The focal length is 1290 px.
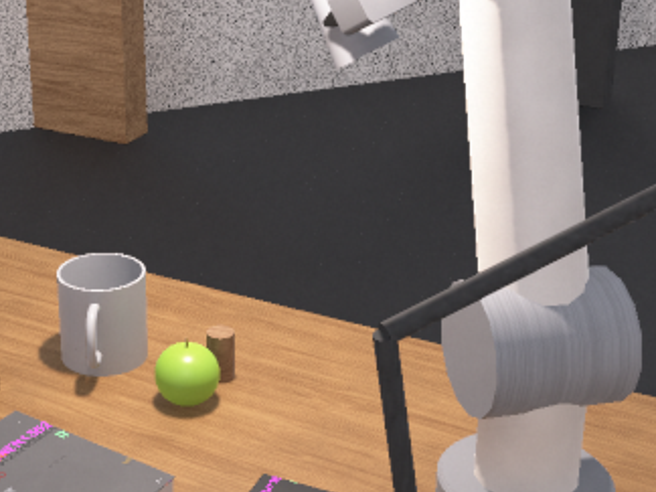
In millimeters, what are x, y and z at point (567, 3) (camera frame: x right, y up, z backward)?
(178, 182, -983)

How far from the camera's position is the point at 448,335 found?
104.7cm

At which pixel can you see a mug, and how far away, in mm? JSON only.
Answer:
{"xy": [102, 316], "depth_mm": 1232}

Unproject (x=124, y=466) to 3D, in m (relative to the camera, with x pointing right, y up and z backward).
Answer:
(-0.169, -0.184, -1.068)

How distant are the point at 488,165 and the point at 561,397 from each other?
182 millimetres

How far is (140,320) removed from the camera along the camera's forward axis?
49.76 inches

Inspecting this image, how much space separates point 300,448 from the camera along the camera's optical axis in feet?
3.807

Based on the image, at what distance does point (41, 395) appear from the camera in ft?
4.008

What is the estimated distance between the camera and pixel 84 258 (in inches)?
50.85

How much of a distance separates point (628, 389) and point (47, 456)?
0.470 meters

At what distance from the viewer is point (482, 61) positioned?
38.47 inches

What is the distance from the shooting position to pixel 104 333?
1.240 m

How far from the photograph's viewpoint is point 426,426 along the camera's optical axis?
3.947ft
